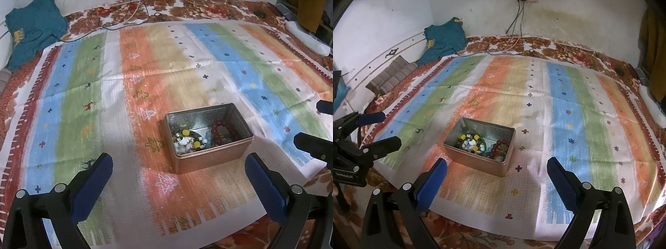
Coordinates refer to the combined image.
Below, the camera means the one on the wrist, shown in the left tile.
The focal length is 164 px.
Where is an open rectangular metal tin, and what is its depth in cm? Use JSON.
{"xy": [213, 160], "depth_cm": 27.1}
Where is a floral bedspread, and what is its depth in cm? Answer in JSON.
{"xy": [202, 6], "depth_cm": 90.7}
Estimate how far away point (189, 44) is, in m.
0.603
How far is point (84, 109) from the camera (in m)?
0.364
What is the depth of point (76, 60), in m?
0.512
